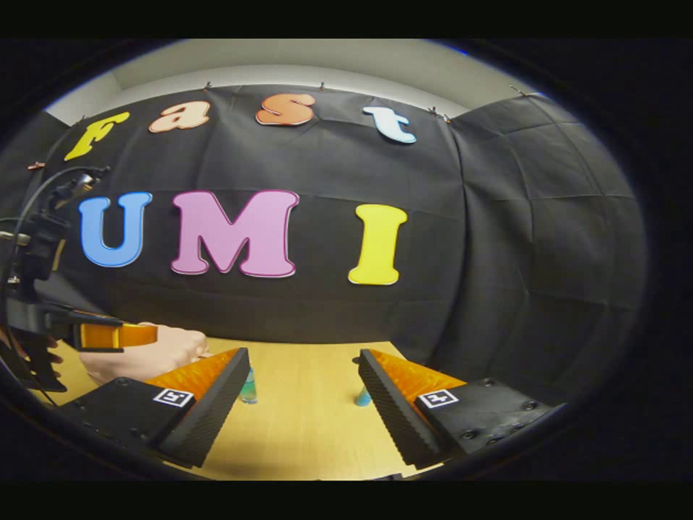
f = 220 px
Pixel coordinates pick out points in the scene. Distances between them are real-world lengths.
The estimated distance from the point at (378, 177) to the point at (295, 432) is 77.1 cm.
The point at (393, 230) sits 67.5 cm from the camera.
The distance separating the point at (387, 231) and the point at (274, 183) is roughly 36.8 cm.
Between the point at (274, 183) and the point at (295, 432), the object deeper in the scene is the point at (274, 183).
The camera depth at the point at (122, 229) is 39.2 cm.
The image puts the point at (387, 231) at a depth of 66.9 cm.
